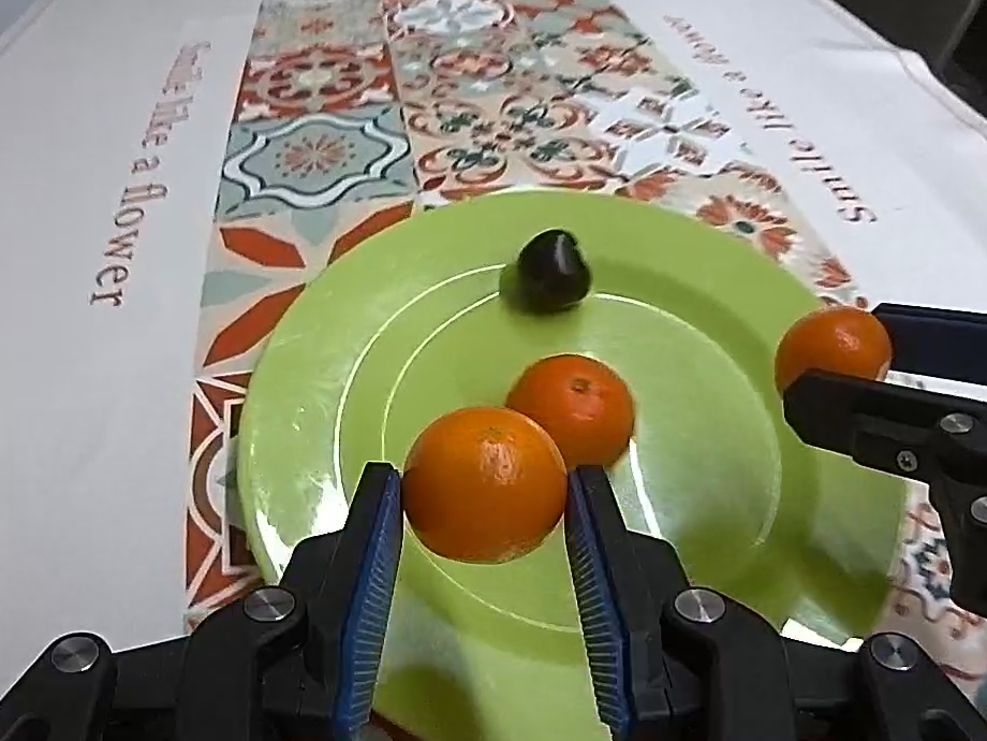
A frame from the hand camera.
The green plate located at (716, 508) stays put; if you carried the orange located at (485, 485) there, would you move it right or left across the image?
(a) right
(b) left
(a) right

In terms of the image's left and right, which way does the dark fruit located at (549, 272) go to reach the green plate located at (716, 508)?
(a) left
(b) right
(b) right

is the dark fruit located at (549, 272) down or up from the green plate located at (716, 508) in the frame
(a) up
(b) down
(a) up

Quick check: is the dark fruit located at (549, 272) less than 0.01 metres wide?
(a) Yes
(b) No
(b) No

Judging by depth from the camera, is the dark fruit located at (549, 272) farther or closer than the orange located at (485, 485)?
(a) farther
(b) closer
(a) farther

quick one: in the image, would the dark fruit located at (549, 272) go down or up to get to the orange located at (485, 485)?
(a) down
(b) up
(a) down

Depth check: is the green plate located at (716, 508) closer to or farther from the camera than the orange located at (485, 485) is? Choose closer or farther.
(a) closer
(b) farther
(b) farther

